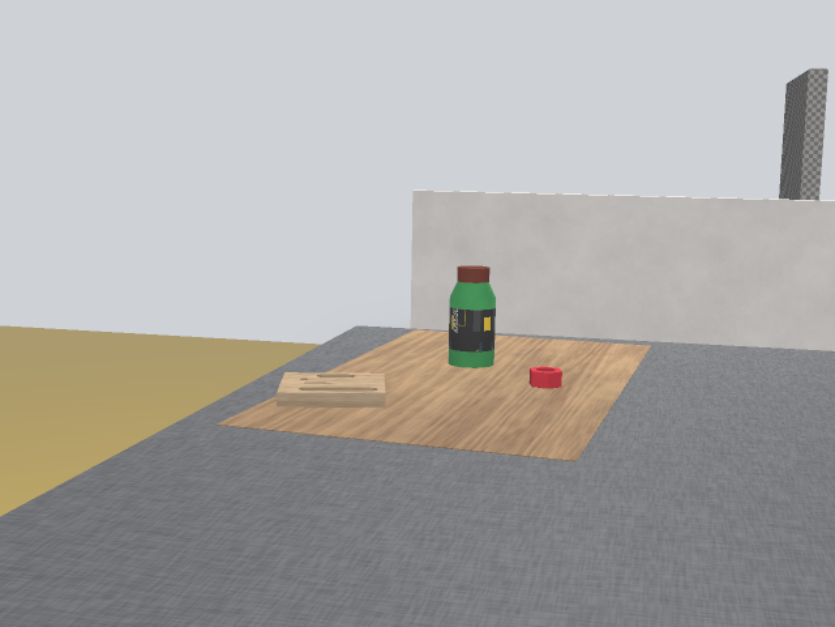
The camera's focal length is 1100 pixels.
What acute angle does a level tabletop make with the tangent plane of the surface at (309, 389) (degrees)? ~3°
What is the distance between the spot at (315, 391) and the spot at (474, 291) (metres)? ~0.218 metres
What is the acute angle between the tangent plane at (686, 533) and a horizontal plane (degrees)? ~0°
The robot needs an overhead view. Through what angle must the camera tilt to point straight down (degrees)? ~82°
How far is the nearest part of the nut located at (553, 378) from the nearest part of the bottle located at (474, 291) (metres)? ~0.075 metres
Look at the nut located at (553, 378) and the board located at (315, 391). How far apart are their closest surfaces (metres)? ~0.125 metres
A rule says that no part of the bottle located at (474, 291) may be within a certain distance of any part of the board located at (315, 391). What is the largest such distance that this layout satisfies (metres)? ~0.113 metres
